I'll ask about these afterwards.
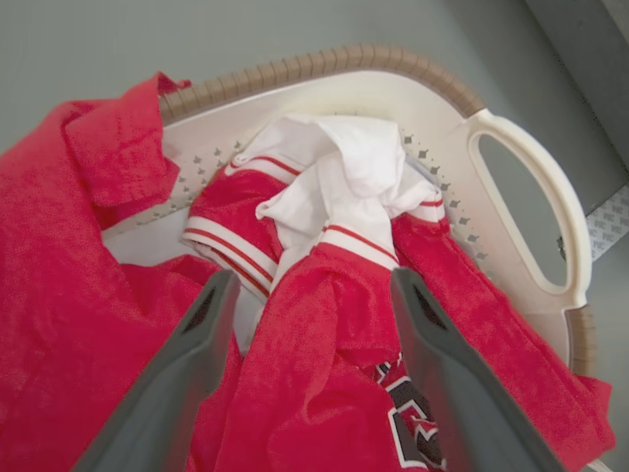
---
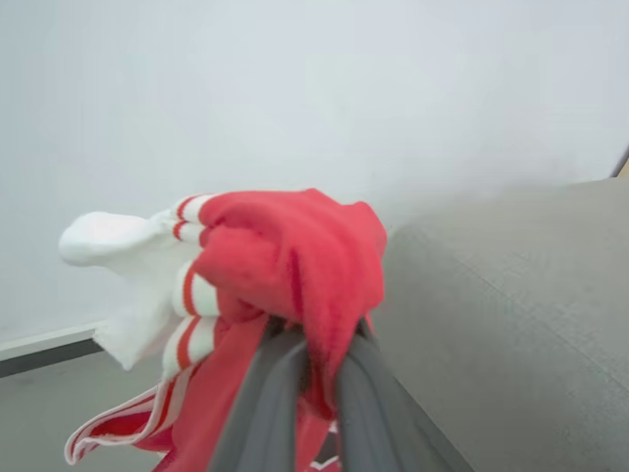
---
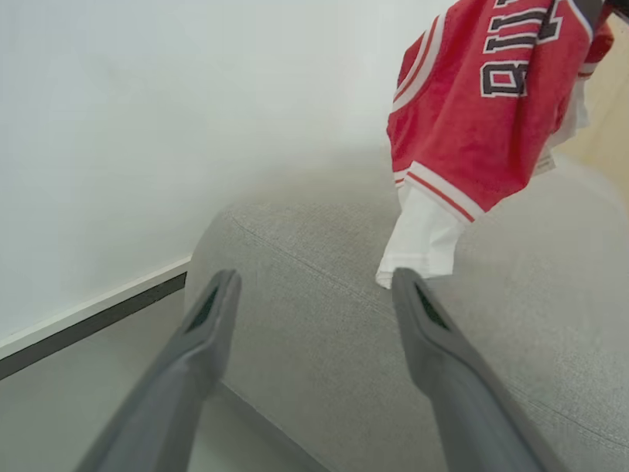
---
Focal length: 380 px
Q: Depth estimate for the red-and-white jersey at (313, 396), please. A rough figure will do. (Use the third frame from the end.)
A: approximately 7 inches
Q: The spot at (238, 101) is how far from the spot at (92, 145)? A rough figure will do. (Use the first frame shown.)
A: approximately 3 inches
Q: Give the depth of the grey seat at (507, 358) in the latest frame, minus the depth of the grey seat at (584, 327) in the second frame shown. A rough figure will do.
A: -3 inches
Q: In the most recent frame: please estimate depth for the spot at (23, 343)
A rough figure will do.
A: approximately 21 inches
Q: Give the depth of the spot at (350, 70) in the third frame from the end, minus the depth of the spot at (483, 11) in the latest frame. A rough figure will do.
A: -3 inches
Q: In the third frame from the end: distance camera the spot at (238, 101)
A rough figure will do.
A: approximately 8 inches
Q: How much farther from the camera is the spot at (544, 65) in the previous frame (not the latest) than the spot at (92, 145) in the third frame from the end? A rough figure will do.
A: 30 inches
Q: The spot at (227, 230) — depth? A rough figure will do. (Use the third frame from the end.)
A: approximately 10 inches
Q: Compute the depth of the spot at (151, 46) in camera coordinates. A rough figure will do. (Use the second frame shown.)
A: approximately 19 inches
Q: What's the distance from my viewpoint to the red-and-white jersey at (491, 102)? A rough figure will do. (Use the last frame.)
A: approximately 11 inches
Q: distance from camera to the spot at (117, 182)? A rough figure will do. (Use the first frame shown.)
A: approximately 6 inches
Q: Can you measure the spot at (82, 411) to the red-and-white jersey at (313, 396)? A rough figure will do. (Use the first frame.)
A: approximately 4 inches
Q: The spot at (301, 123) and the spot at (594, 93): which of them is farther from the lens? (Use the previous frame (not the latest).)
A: the spot at (594, 93)
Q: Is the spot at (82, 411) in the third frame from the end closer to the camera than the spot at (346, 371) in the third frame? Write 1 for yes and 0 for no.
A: 1
